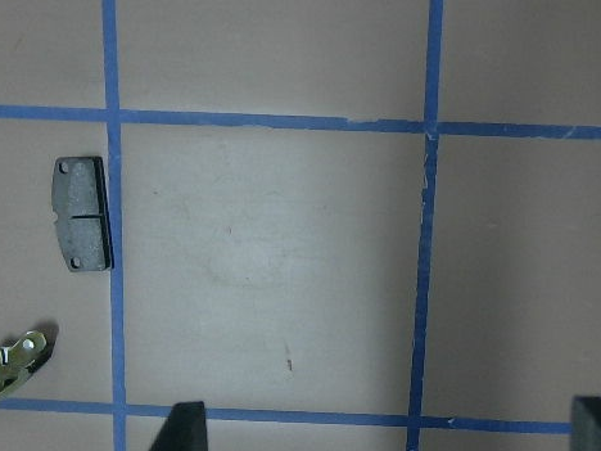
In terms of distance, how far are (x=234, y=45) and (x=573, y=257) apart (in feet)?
1.001

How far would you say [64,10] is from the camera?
0.444 m

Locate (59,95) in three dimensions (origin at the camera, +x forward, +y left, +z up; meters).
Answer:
(0.458, 0.181, 0.098)

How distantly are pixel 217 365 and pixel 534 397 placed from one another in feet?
0.845

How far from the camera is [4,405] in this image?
1.686 ft

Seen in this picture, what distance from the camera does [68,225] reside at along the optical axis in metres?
0.471

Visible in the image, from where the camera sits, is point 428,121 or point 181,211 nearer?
point 428,121

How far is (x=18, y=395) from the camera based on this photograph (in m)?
0.511

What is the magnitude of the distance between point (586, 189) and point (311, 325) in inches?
9.35

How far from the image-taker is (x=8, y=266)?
1.604 feet

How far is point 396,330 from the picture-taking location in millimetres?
475

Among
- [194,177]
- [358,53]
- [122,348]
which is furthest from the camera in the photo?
[122,348]

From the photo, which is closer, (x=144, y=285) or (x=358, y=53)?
(x=358, y=53)

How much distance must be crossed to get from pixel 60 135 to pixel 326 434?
317 millimetres

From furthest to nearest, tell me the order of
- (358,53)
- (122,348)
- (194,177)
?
1. (122,348)
2. (194,177)
3. (358,53)

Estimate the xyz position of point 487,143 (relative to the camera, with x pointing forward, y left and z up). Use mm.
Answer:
(439, -141, 62)

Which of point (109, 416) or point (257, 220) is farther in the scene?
point (109, 416)

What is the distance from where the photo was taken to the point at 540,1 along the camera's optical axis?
415 millimetres

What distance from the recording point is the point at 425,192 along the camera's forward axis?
450 millimetres

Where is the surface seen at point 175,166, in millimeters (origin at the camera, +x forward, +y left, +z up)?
(462, 96, 45)

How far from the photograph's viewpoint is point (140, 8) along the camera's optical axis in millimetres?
440

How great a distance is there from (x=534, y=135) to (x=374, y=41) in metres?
0.139

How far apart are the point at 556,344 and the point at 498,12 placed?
0.262m
